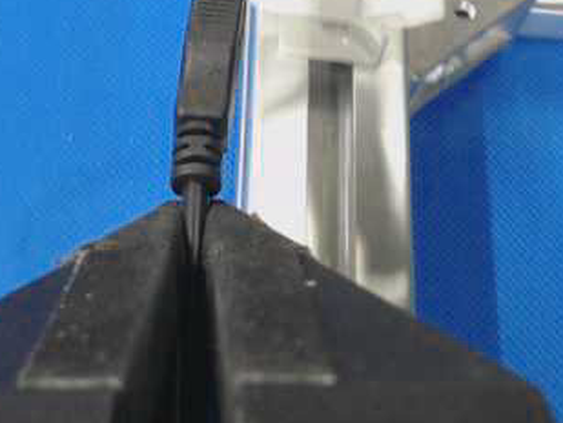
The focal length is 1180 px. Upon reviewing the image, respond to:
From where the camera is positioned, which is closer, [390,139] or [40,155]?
[390,139]

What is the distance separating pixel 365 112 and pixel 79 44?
73 mm

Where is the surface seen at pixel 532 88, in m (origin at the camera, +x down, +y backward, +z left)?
(-0.026, -0.258, -0.054)

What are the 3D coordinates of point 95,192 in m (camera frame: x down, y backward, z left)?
(-0.004, -0.238, 0.038)

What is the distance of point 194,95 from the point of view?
15.8 cm

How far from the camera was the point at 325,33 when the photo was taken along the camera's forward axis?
0.218 m

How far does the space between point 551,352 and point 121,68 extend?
0.105 m

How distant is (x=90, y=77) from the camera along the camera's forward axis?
0.251 meters

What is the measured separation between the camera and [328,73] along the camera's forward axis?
22.2 centimetres

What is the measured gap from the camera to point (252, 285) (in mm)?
110

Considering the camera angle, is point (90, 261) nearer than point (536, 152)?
Yes

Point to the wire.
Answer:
[206,106]

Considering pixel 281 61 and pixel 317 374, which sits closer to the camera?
pixel 317 374

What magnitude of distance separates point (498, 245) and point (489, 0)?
0.048 m

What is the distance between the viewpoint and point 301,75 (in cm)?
21.9

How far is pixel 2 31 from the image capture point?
25.4 centimetres

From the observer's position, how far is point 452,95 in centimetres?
25.5

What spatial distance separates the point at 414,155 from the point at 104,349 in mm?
164
